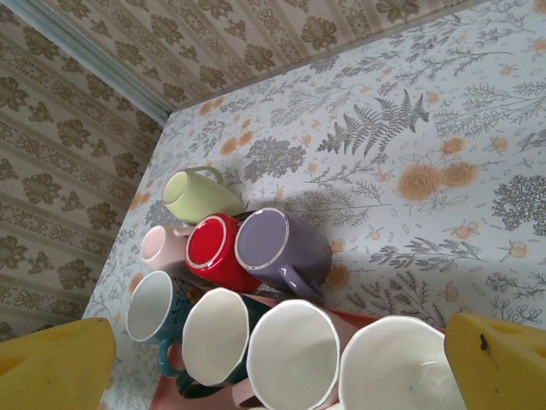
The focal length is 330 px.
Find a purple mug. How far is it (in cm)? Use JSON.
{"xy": [279, 249], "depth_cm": 34.0}
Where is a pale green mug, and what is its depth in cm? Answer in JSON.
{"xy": [192, 196], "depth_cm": 46.2}
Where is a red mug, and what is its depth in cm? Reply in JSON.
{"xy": [211, 260], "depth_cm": 39.2}
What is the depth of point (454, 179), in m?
0.358
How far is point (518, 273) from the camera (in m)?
0.287
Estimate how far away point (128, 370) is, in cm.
51.7
